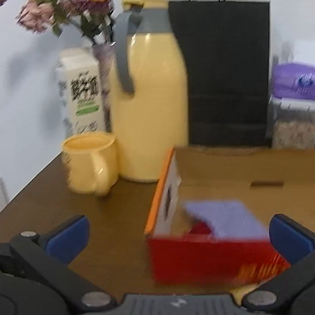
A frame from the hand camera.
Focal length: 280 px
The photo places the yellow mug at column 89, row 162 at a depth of 43.0 cm.
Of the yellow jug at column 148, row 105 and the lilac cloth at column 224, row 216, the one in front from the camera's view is the lilac cloth.
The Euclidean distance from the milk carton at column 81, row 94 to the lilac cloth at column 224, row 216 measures 36.3 cm.
